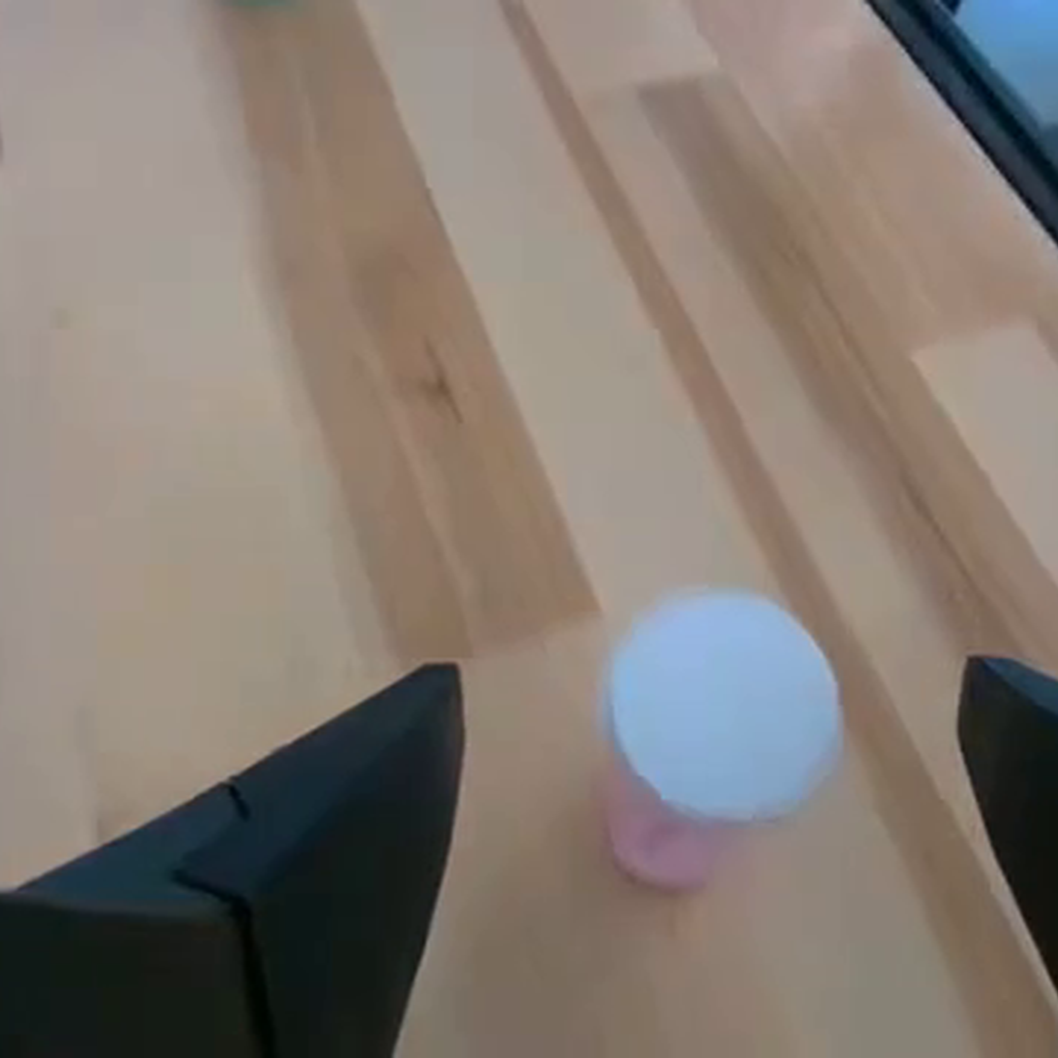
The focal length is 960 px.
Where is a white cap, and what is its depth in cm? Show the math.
Pixel: (721, 686)
Edges: (639, 620), (810, 791)
Apparent size = sqrt((810 - 639)^2 + (791 - 620)^2) = 242 px
Real size ≈ 2.8 cm
Distance = focal length * real size / apparent size = 960 * 2.8 / 242 = 11.1 cm
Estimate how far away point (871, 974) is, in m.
0.155
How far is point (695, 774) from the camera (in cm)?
10.6
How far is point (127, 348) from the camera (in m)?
0.199
